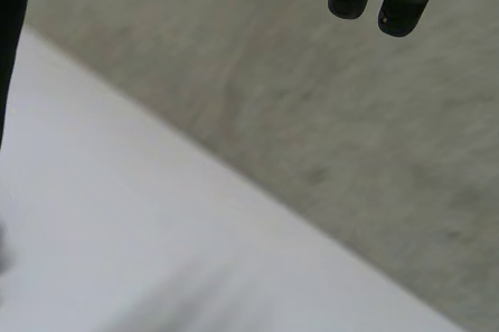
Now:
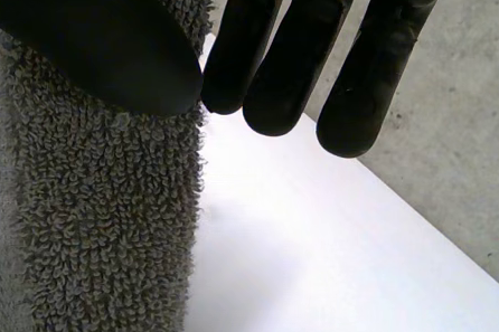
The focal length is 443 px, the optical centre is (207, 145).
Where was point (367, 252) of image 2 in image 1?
[307, 299]
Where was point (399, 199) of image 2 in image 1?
[331, 240]
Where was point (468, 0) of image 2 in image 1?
[356, 77]
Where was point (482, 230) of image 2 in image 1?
[398, 256]
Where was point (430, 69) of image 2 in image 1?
[337, 132]
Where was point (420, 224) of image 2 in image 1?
[349, 260]
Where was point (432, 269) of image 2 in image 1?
[361, 300]
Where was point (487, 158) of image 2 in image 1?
[391, 198]
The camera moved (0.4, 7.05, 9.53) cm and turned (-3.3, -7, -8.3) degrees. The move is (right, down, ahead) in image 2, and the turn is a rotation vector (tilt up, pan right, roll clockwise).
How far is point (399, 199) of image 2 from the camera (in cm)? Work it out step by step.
In image 1: (331, 240)
Lens distortion: small
With the camera's turn undone = (331, 240) rotated by (3.3, 7, 8.3) degrees = (376, 238)
Parallax in y = 238 − 199 = 39 px
Pixels from centre = 238 − 145 = 93 px
Depth = (focal length × move down − pixels from centre × move ahead) / parallax = (443 × 7.05 − 93 × 9.53) / 39 = (3123.15 − 886.29) / 39 = 2236.86 / 39 = 57.4 cm
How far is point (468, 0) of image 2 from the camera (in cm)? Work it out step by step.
In image 1: (356, 77)
Lens distortion: small
With the camera's turn undone = (356, 77) rotated by (3.3, 7, 8.3) degrees = (432, 74)
Parallax in y = 74 − 0 = 74 px
Pixels from centre = 74 − 145 = -71 px
Depth = (focal length × move down − pixels from centre × move ahead) / parallax = (443 × 7.05 − (-71) × 9.53) / 74 = (3123.15 − (-676.63)) / 74 = 3799.78 / 74 = 51.3 cm
